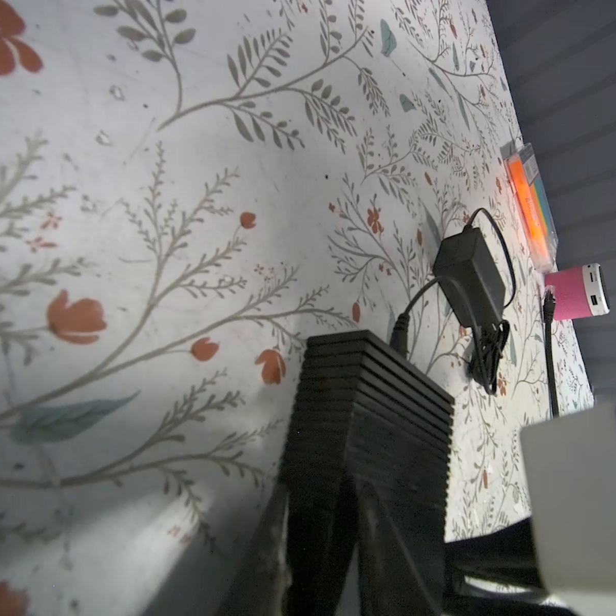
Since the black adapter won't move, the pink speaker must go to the left in the image to meet it.
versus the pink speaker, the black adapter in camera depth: closer
